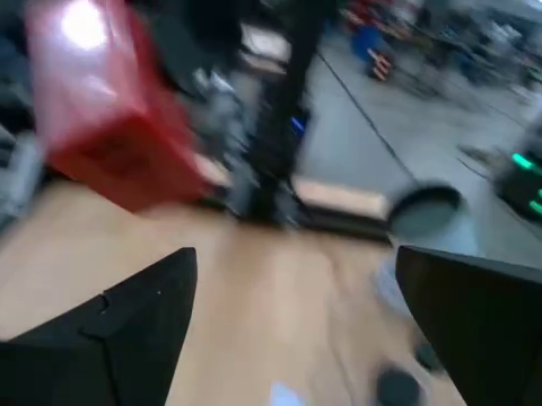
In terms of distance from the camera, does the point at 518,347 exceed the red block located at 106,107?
No.
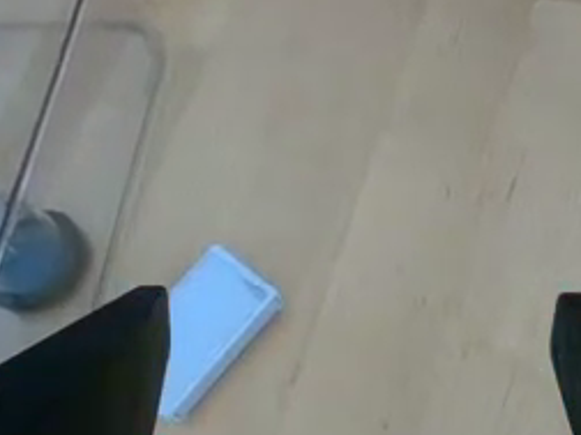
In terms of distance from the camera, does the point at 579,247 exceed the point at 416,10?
No.
